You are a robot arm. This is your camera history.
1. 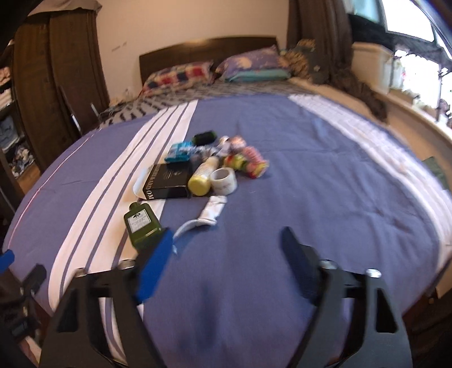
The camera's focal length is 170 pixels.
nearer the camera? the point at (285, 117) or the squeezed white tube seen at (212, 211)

The squeezed white tube seen at (212, 211).

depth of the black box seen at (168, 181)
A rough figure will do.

0.26 m.

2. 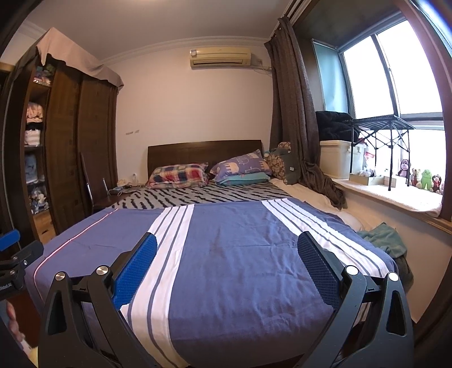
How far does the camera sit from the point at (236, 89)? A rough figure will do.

2.08 m.

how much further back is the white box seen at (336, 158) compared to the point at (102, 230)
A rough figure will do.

0.49 m.

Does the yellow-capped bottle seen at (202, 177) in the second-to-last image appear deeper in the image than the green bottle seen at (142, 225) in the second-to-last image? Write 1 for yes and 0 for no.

1

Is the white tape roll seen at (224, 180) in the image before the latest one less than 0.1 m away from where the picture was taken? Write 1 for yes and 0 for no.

0

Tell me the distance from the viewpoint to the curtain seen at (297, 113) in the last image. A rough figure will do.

1.46 m.

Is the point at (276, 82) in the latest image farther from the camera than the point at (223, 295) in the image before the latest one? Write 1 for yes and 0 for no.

1

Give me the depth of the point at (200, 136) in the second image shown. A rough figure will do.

2.17 m.

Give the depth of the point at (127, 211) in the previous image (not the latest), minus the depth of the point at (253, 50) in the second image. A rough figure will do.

-1.69 m.

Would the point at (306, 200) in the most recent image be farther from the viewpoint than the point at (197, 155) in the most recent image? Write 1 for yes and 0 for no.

0

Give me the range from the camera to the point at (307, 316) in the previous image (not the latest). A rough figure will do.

0.11 m.

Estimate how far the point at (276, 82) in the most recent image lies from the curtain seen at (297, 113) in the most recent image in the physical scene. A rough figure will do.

0.80 m.

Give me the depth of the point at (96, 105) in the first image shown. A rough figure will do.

1.40 m.

